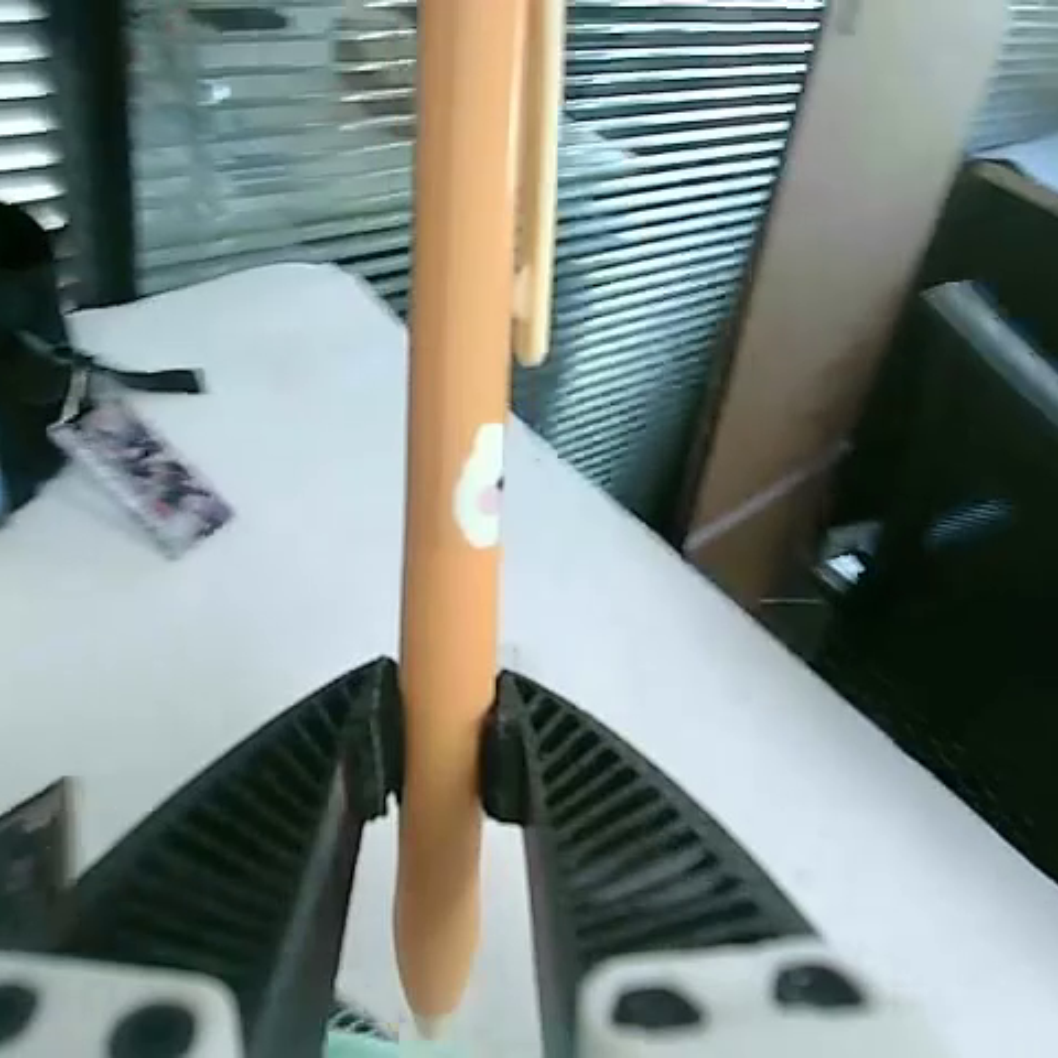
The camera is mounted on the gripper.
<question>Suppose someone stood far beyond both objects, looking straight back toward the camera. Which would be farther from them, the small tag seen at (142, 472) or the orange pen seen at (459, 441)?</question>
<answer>the orange pen</answer>
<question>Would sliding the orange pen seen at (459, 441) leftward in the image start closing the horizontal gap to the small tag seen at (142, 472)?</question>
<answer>yes</answer>
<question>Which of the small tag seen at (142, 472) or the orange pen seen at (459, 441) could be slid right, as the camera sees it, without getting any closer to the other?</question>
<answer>the orange pen</answer>
